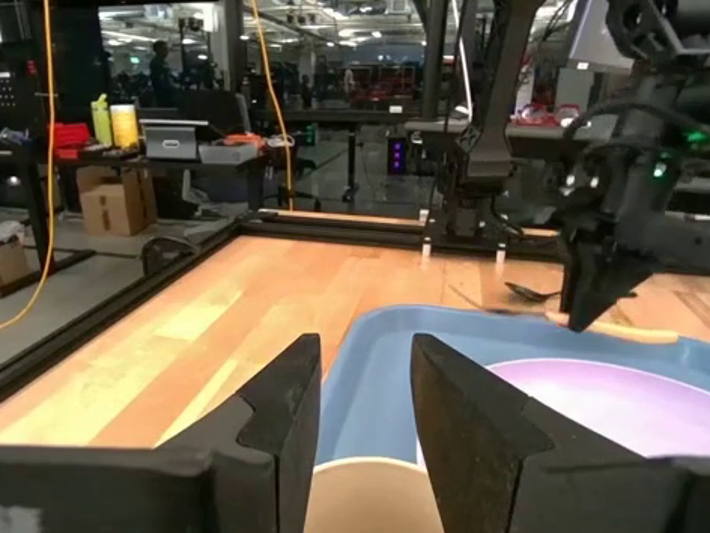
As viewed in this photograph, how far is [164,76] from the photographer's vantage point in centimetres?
374.3

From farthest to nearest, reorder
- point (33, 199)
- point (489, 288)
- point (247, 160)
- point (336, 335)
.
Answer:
1. point (33, 199)
2. point (247, 160)
3. point (489, 288)
4. point (336, 335)

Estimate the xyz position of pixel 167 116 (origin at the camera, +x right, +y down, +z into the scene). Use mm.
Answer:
(-808, -644, 2040)

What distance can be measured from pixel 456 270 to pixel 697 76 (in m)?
0.39

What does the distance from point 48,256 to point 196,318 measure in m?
2.56

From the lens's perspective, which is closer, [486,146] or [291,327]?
[291,327]

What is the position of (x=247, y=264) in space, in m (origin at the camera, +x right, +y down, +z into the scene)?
(-0.158, -0.003, 0.699)

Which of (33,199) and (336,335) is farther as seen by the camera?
(33,199)

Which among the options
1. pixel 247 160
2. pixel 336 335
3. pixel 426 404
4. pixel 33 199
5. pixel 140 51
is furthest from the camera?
pixel 140 51

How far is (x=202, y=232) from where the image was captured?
0.74m

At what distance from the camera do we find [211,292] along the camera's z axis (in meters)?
0.60

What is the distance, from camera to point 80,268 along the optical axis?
308.8cm

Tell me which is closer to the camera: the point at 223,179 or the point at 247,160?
the point at 247,160

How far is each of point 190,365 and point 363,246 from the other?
0.41 metres

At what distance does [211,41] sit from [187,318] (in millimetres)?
3743

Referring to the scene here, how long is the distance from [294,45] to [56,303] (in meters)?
2.44

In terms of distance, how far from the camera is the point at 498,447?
62 mm

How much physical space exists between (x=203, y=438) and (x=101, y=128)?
8.168 feet

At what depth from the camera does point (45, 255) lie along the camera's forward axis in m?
2.72

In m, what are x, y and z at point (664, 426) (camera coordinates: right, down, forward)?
(0.223, 0.116, 0.365)

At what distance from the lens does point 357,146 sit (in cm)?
365.7

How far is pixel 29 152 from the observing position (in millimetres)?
2000

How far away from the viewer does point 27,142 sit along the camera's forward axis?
199.3 centimetres
